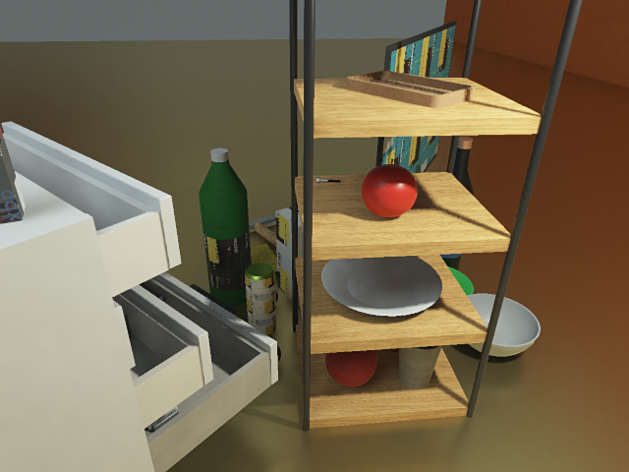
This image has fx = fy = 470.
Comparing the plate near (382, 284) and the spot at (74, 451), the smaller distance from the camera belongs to the spot at (74, 451).
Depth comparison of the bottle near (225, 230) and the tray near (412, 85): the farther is the bottle.
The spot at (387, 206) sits 57.1 cm from the camera.
